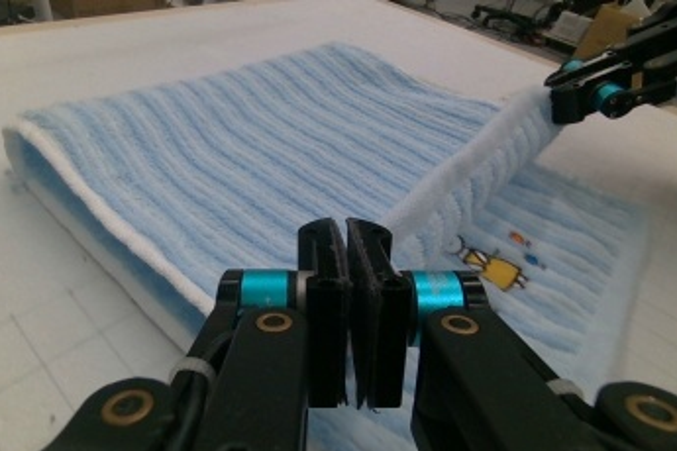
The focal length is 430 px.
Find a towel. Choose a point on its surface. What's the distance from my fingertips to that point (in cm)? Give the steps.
Where the fingertips would meet: at (334, 263), depth ~ 11.4 cm
Towel: at (183, 171), depth ~ 22.7 cm
Ahead = object depth - fingertip depth = 22.7 - 11.4 = 11.3 cm
Right of the fingertips ~ -7.1 cm
Down from the fingertips ~ -4.1 cm
Straight-line distance = sqrt(ahead**2 + right**2 + down**2) = sqrt(11.3**2 + (-7.1)**2 + (-4.1)**2) = 14.0 cm
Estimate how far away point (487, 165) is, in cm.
20.8
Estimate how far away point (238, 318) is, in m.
0.08
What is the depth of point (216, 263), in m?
0.18
